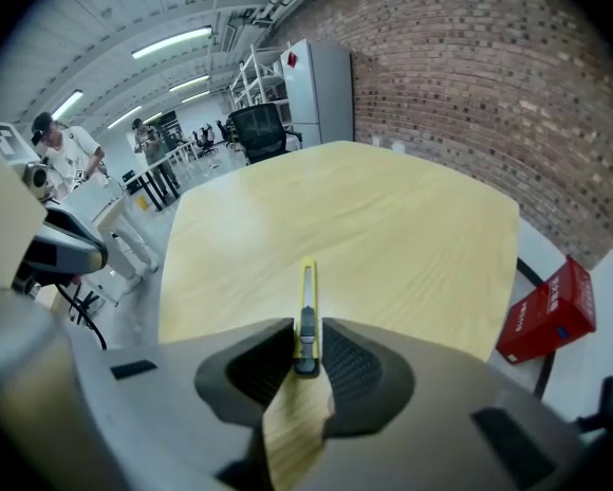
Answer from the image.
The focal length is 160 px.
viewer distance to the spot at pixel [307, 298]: 0.126 m
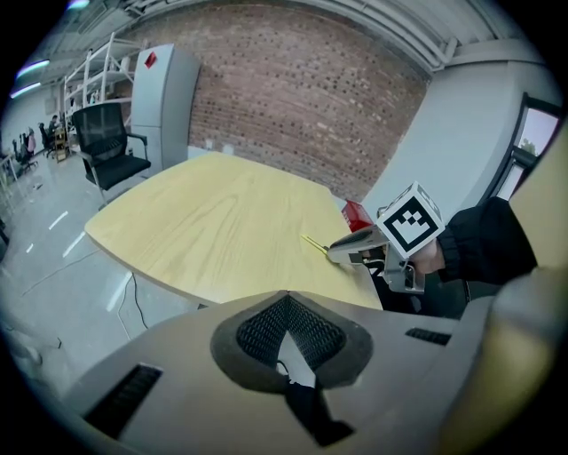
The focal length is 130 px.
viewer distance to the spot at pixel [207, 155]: 0.475 m
